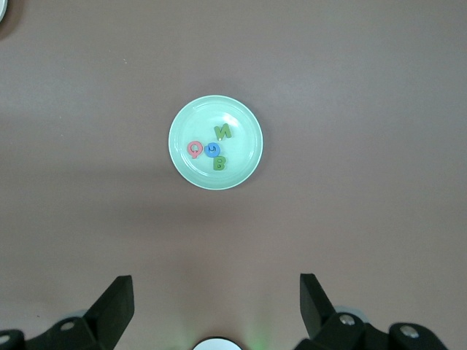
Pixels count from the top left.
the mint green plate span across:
19.7 cm.
